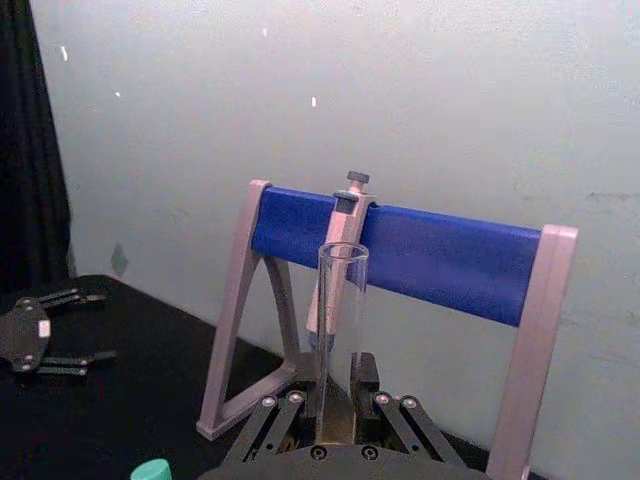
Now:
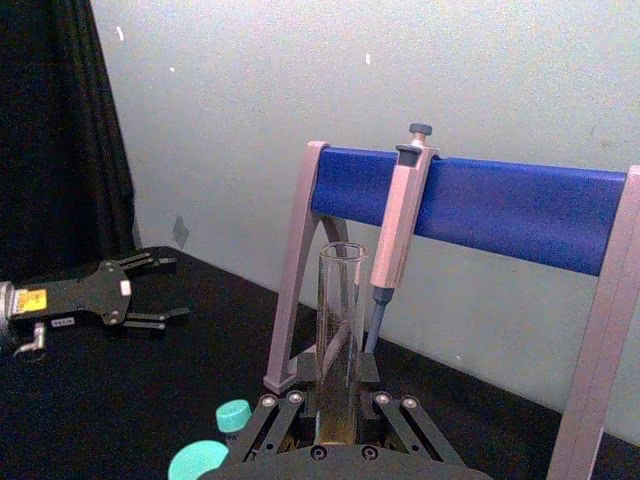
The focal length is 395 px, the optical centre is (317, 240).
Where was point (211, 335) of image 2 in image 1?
[141, 376]
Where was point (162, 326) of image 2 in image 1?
[83, 371]
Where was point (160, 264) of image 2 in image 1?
[88, 301]
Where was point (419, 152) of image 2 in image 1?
[356, 200]
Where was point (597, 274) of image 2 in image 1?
[517, 325]
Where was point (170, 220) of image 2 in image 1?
[109, 247]
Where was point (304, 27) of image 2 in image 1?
[252, 67]
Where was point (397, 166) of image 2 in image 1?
[334, 212]
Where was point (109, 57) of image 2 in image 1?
[49, 76]
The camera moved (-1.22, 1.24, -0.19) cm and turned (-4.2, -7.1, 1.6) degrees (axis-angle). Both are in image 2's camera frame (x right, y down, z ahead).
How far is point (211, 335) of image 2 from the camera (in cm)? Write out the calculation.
In image 1: (141, 376)
Lens distortion: small
Without the rotation = (141, 376) rotated by (4.2, 7.1, -1.6) degrees = (203, 343)
Shift in x = 203 - 211 = -8 px, too small to triangulate
Depth by eye ~ 55.7 cm
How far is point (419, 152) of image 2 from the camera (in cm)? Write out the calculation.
In image 1: (356, 200)
Lens distortion: small
Without the rotation = (356, 200) rotated by (4.2, 7.1, -1.6) degrees = (405, 168)
Shift in y = 168 - 152 = 16 px
Pixels from centre = 168 - 240 = -72 px
Depth = (focal length * move down - pixels from centre * move ahead) / shift = (395 * 1.24 - (-72) * (-0.19)) / 16 = (489.8 - 13.68) / 16 = 476.12 / 16 = 29.8 cm
